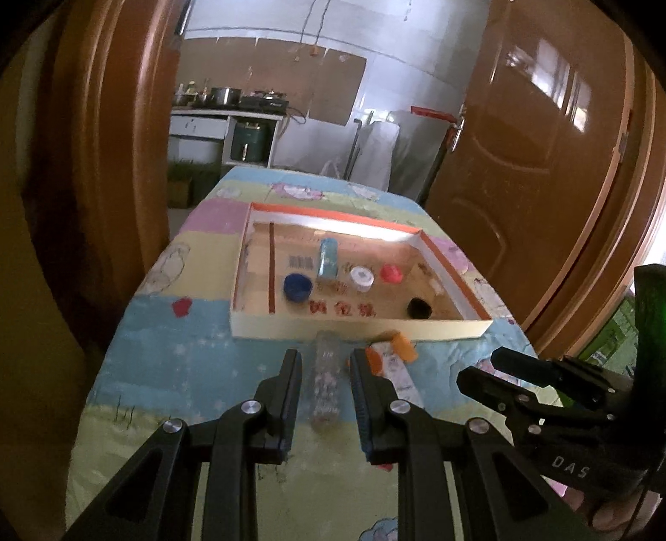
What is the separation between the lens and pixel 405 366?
23.1cm

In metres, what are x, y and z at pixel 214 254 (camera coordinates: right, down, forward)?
(-0.143, -0.020, 0.295)

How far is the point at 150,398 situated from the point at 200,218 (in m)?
0.284

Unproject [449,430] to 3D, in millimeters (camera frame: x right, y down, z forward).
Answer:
(38, 50, 66)

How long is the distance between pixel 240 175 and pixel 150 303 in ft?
1.474

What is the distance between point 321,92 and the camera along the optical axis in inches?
69.22

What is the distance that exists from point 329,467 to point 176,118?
6.234ft

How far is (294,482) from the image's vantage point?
127 millimetres

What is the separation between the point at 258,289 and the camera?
264mm

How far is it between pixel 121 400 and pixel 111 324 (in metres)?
0.091

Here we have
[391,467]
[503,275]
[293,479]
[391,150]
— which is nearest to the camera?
[293,479]

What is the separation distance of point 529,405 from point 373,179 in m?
1.564

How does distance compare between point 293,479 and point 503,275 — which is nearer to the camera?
point 293,479

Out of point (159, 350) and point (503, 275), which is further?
point (503, 275)

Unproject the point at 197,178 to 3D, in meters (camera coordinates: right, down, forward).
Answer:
(-1.001, -0.708, 1.690)

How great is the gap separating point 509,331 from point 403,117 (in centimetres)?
211.8

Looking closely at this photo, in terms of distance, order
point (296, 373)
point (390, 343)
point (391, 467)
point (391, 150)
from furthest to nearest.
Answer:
point (391, 150), point (390, 343), point (391, 467), point (296, 373)

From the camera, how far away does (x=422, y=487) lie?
4.3 centimetres

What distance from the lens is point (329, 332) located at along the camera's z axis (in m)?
0.225

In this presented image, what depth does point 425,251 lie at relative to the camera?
43.1 cm

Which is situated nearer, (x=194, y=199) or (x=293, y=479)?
(x=293, y=479)

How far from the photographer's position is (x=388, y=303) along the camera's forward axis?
0.304 m

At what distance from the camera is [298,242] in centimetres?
35.9
